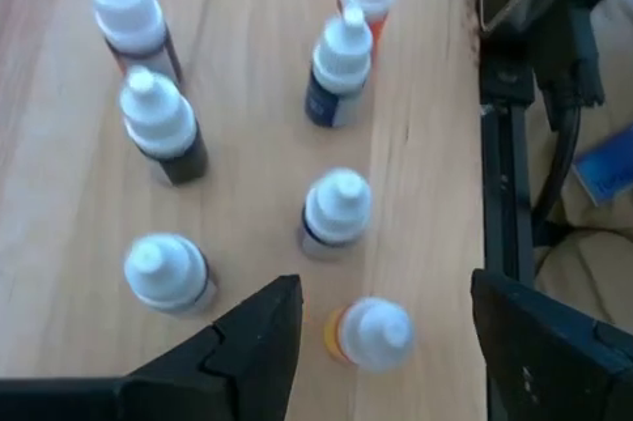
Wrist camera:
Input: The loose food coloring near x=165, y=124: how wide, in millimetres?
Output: Somewhere near 17 millimetres.
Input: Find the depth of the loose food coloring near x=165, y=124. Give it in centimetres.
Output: 10.5 centimetres, roughly.
